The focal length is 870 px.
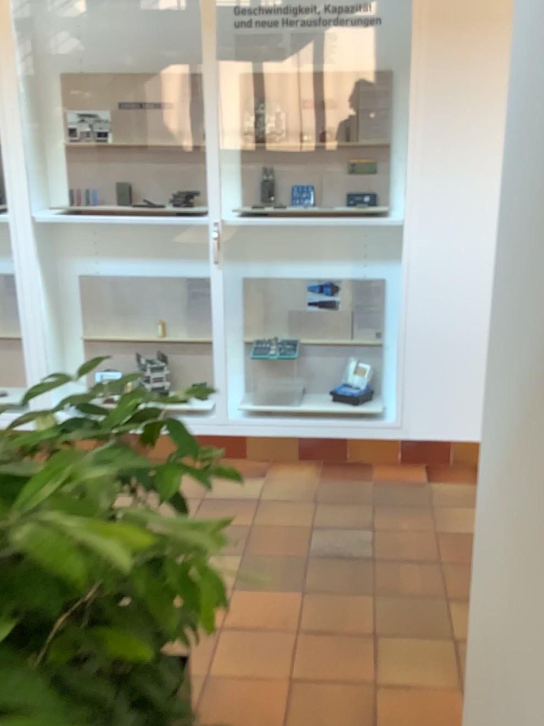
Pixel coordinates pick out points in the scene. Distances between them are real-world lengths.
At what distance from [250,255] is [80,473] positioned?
333 centimetres

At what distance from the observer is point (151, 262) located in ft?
14.4

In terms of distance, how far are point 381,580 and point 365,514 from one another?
1.85 ft

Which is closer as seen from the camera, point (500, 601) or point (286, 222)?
point (500, 601)

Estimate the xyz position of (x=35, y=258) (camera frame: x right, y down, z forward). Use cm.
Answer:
(-118, -52, 440)

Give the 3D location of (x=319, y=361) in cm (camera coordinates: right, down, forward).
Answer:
(24, 0, 440)

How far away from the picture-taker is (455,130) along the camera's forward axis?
373 cm

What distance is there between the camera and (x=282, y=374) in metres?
4.44

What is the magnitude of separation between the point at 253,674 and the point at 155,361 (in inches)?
89.0

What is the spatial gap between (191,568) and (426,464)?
308 cm

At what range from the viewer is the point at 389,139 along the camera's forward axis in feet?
13.1

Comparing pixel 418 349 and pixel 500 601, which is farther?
pixel 418 349

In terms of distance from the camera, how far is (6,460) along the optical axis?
1192 millimetres

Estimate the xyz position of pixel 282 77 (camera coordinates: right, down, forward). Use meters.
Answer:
(0.05, -1.32, 4.09)

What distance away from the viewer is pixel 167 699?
1272 mm

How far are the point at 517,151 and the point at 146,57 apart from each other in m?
3.51

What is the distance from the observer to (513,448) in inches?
35.9

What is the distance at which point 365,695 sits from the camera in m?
2.42

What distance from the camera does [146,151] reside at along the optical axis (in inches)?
167

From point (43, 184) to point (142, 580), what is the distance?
3.59 meters
